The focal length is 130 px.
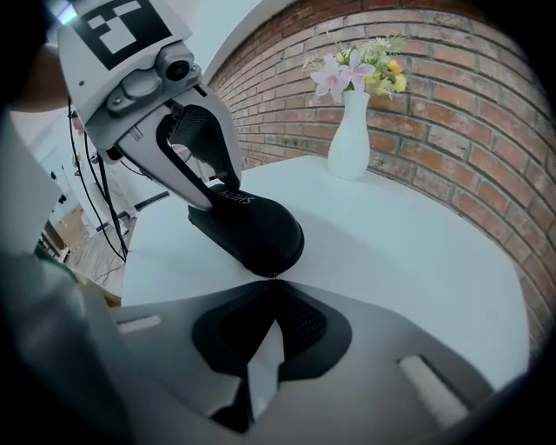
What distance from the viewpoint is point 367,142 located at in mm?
242

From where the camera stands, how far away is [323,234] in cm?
16.6

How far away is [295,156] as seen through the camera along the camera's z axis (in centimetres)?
58.8

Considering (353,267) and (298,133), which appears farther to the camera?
(298,133)

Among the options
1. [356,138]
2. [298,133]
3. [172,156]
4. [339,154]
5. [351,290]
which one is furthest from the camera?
[298,133]

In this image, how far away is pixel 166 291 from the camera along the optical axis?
4.03 inches

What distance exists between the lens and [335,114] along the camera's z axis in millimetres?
356

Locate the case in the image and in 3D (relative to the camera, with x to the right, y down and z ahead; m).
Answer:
[252, 229], at (-0.022, 0.010, 0.108)

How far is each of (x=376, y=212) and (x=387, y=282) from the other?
131 millimetres

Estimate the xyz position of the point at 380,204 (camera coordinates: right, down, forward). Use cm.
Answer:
(19.6, -2.5, 21.4)

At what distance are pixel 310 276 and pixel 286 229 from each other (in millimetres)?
55

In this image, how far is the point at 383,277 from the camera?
111 millimetres

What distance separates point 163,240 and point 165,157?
0.146 meters

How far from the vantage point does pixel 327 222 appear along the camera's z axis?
0.184 metres

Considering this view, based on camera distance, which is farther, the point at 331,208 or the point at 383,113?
the point at 383,113

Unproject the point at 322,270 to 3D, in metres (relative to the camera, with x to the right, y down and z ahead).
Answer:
(0.045, 0.054, 0.126)

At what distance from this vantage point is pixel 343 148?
26.4cm
